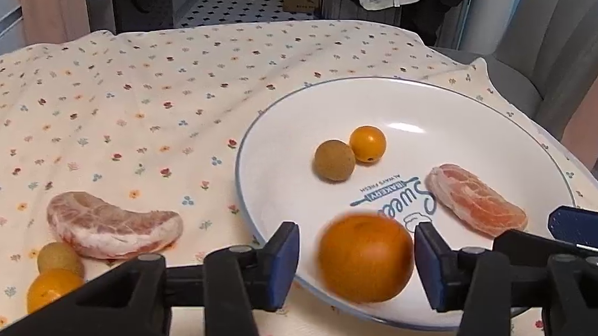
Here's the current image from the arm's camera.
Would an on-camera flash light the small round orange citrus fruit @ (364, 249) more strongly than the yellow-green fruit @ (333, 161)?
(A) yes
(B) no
A
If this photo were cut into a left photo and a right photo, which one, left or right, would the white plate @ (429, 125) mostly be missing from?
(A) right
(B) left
B
